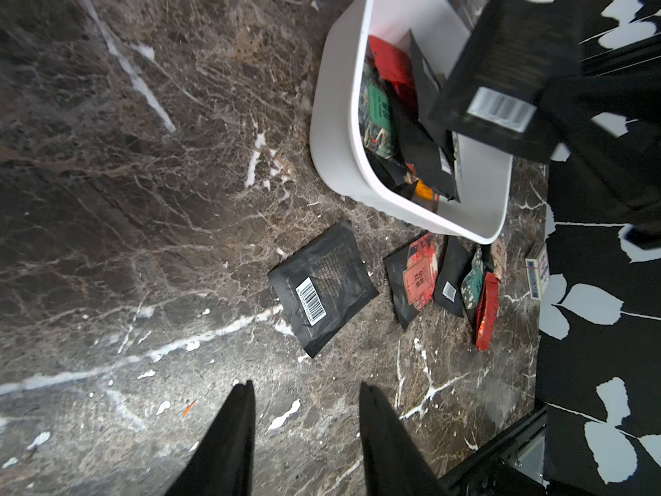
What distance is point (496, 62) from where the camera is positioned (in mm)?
174

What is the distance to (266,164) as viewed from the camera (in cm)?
20.0

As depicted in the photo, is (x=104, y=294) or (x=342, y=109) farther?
(x=342, y=109)

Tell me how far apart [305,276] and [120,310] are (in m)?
0.12

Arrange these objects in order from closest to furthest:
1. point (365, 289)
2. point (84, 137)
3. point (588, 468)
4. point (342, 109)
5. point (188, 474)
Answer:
point (188, 474), point (84, 137), point (342, 109), point (365, 289), point (588, 468)

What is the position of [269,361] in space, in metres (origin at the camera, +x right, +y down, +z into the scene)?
(-0.047, 0.080, 0.209)

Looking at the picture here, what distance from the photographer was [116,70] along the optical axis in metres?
0.14

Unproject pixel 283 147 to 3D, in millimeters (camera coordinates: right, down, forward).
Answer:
(-36, -72, 208)

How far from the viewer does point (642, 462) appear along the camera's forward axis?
57.8cm

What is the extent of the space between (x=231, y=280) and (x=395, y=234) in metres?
0.18

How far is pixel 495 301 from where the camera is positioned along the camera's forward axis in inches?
17.34

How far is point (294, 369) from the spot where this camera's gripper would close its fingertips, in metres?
0.14

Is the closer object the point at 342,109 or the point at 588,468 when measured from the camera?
the point at 342,109

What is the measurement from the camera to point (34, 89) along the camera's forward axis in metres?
0.12

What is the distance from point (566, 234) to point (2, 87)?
890 millimetres

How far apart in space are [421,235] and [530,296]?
39.7cm

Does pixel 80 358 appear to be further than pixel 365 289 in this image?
No

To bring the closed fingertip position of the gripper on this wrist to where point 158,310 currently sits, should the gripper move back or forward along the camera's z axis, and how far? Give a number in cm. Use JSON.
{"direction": "forward", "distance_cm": 6.2}

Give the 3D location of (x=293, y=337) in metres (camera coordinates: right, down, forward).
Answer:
(-0.030, 0.066, 0.223)

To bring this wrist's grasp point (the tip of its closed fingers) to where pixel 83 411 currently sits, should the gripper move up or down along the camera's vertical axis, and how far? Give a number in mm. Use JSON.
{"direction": "down", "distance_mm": 32}

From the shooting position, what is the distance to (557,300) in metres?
0.68

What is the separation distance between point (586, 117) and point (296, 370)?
23.8cm

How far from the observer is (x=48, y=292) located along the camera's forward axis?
0.13 meters

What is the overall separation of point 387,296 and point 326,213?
115mm

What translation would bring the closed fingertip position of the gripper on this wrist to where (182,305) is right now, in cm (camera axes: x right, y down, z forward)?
(-8.6, -1.5, 7.1)

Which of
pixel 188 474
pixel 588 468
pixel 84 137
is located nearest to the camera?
pixel 188 474

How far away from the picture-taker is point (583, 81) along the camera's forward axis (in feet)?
0.50
